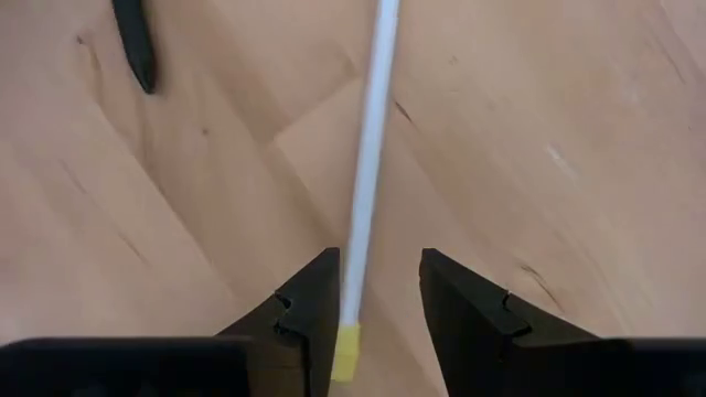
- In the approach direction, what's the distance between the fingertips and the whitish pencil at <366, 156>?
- Depth-wise, along the approach, the whitish pencil at <366, 156> lies in front of the fingers by 1.2 in.
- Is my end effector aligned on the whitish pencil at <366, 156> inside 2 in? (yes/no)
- Yes
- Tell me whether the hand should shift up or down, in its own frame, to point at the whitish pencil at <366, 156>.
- In the gripper's own frame, pointing straight at the whitish pencil at <366, 156> requires the gripper to move up.
